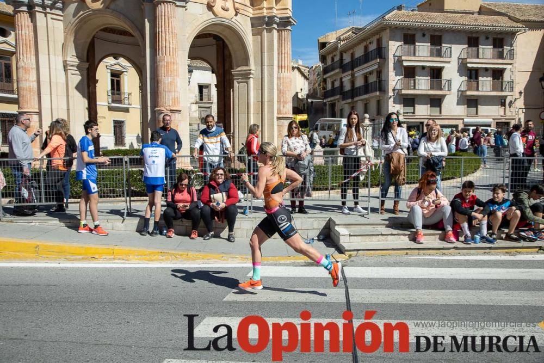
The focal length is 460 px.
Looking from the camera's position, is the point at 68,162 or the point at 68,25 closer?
the point at 68,162

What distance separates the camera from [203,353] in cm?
402

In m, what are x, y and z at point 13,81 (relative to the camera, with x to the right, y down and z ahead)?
(-19.14, -7.42, 33.88)

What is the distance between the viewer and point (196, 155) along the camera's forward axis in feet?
31.3

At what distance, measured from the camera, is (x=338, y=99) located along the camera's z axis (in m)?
60.9

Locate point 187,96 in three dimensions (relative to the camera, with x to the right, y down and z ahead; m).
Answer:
(-2.74, -2.78, 14.88)

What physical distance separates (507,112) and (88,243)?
51.2 meters

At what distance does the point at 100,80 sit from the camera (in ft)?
124

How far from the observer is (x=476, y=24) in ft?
153

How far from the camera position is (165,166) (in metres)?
9.16

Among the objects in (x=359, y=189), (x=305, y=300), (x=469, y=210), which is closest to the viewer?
(x=305, y=300)

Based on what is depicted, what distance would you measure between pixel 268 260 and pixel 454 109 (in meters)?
46.2

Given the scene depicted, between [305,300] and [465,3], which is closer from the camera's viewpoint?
[305,300]

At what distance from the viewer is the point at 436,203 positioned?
8.18 metres

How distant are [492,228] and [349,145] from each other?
3121 mm

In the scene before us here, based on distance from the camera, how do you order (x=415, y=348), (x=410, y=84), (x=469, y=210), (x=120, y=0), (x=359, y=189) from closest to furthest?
(x=415, y=348), (x=469, y=210), (x=359, y=189), (x=120, y=0), (x=410, y=84)

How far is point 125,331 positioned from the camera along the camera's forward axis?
175 inches

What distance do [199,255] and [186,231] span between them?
5.22ft

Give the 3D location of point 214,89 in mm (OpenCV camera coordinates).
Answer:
(-7645, -12132, 60281)

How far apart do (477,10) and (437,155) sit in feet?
169

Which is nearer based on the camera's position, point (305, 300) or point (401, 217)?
point (305, 300)

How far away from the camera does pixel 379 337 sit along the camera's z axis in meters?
4.33

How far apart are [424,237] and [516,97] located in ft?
161
